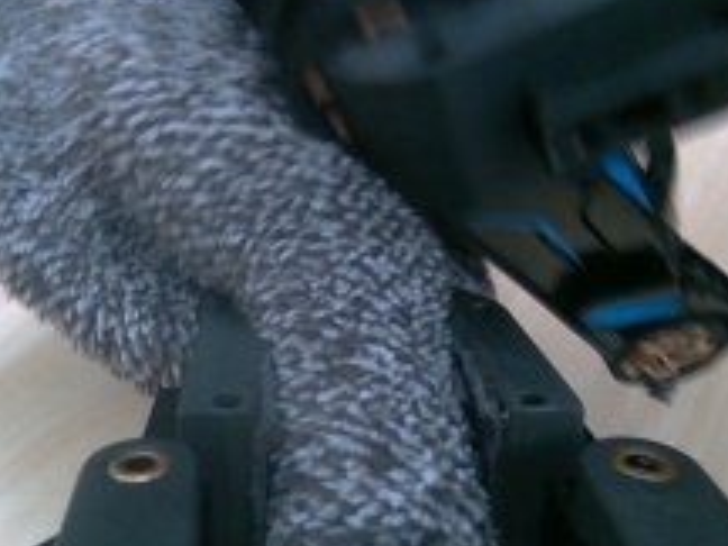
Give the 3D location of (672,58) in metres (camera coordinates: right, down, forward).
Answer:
(0.028, -0.020, 0.072)

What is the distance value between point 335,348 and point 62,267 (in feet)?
0.140

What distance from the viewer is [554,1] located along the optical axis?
70 millimetres

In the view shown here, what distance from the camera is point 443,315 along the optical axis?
96mm

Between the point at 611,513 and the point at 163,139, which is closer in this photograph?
the point at 611,513

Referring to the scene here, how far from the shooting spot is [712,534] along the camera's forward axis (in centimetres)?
6.5

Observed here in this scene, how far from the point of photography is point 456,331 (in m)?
0.094

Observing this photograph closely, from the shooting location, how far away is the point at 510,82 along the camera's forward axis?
0.239 feet

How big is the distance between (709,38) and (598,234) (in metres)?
0.050

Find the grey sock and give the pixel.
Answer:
(240,237)

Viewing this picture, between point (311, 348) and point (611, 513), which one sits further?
point (311, 348)

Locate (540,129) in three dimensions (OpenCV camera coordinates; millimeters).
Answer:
(17, -14, 75)

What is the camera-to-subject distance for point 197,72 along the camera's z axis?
98 millimetres

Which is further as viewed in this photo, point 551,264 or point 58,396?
point 58,396

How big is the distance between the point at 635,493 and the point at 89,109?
80 millimetres

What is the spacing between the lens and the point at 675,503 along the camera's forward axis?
0.069 metres

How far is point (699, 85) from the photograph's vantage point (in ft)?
0.238

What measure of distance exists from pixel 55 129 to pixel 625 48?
0.073 metres
